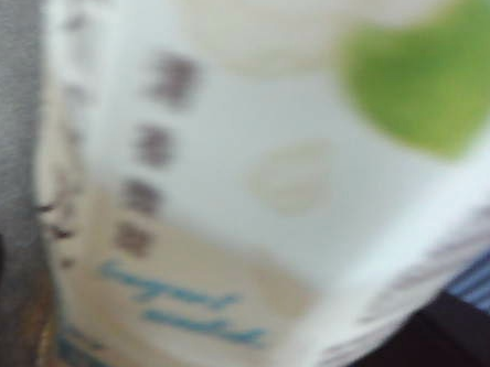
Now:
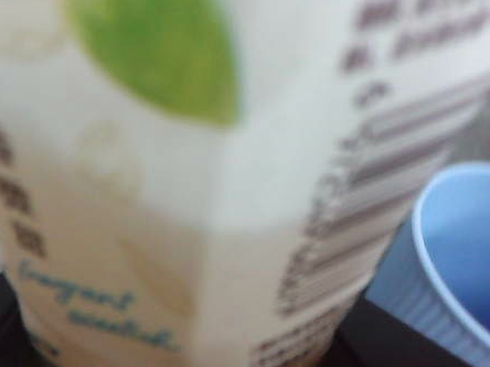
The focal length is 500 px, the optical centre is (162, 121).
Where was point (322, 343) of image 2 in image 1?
on the gripper
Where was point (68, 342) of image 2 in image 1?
moved
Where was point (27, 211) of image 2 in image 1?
moved
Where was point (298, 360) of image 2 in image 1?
on the gripper
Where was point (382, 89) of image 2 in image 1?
out of view
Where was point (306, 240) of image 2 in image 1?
moved
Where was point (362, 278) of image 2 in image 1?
moved
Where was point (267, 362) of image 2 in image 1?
moved
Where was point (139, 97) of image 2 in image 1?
moved
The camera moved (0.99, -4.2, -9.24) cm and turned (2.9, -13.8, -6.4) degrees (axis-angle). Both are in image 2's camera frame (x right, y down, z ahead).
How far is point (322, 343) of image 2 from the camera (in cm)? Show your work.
Match in image 1: it moves with the camera, so can't triangulate
Depth by eye ~ 7.7 cm
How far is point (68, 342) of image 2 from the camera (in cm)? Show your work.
Match in image 1: it moved, so can't triangulate
Depth by eye ~ 6.9 cm
